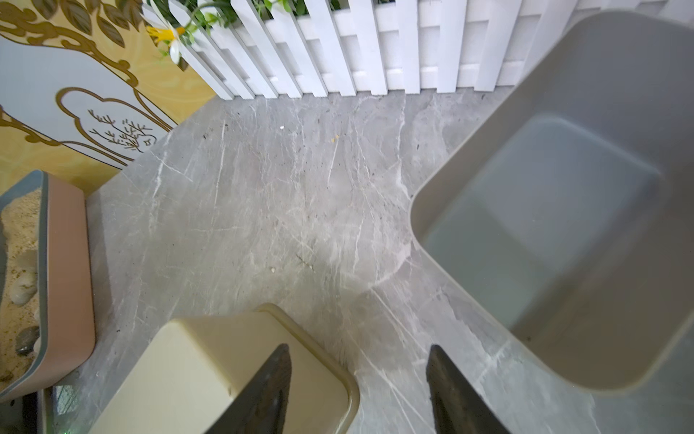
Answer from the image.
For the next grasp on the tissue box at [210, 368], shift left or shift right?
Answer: left
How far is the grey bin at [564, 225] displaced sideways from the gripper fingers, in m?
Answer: right by 0.171
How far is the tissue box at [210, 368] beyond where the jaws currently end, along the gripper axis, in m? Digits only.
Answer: 0.024
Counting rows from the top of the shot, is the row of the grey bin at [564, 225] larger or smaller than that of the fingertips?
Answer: smaller
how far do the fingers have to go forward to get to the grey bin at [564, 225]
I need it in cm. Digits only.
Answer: 11.5
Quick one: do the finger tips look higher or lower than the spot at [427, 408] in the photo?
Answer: higher
